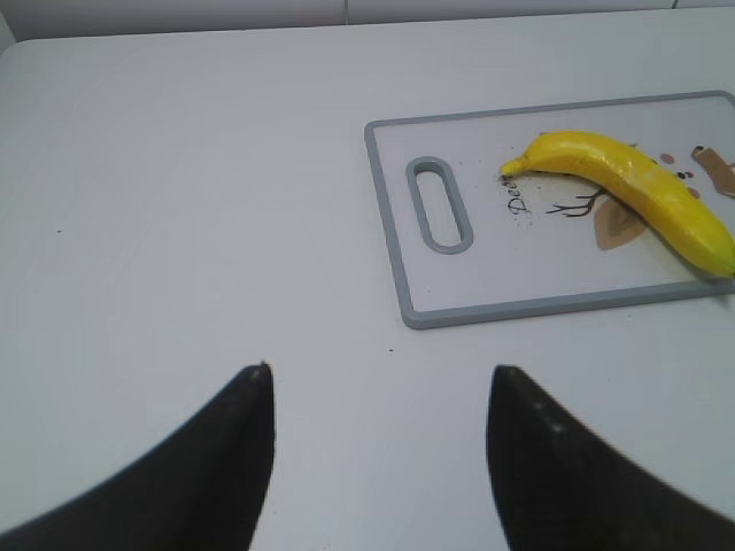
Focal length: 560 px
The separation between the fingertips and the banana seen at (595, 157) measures 0.40 metres.
